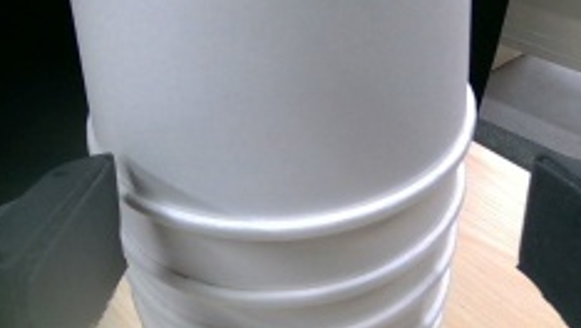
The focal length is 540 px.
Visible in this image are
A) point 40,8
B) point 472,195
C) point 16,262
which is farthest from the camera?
point 40,8

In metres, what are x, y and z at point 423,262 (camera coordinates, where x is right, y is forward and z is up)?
(0.025, 0.102, -0.018)

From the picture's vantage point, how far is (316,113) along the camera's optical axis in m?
0.079

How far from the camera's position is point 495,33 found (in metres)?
1.231

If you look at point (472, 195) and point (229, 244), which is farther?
point (472, 195)

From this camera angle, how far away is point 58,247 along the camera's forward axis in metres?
0.071

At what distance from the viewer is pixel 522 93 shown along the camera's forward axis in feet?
5.884

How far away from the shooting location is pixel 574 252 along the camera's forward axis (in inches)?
3.46

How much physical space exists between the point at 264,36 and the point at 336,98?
1.4 centimetres

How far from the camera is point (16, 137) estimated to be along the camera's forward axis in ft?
4.244

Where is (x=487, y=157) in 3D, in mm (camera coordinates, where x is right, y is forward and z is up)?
(192, 533, 6)

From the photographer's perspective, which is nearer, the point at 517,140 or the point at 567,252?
the point at 567,252

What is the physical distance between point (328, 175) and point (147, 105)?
30mm

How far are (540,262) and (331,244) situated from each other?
39mm

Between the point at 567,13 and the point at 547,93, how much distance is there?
1.444ft

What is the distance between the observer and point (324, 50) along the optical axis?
0.247 feet

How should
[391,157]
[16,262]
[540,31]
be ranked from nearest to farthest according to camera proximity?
[16,262] → [391,157] → [540,31]

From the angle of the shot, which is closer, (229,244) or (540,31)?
(229,244)

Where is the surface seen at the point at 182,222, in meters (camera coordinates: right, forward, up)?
(-0.018, 0.089, -0.010)

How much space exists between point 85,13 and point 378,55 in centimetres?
4.7

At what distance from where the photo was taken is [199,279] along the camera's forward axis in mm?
96

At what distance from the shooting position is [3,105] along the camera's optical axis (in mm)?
1232

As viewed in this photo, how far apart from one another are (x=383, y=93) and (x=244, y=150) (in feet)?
0.074
